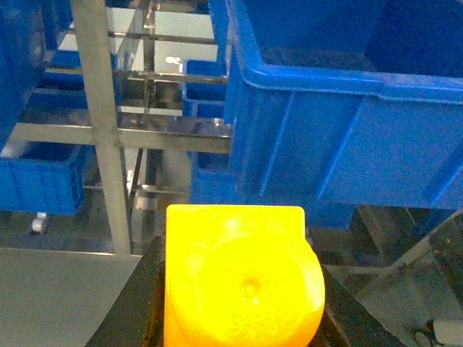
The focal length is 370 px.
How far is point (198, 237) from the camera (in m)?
0.077
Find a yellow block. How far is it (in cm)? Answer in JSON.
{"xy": [240, 303], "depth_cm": 6.5}
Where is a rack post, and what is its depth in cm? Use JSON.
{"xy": [100, 97], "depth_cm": 49.5}
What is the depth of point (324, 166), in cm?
39.9
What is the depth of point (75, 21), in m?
0.412
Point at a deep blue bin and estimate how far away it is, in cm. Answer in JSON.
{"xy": [344, 97], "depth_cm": 33.9}
